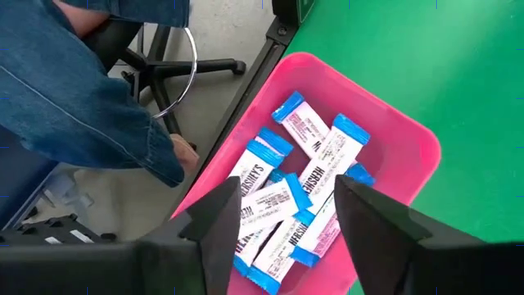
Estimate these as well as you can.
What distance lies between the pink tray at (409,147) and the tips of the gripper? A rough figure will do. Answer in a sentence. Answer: From the fingertips, the distance to the pink tray at (409,147) comes to 0.13 m.
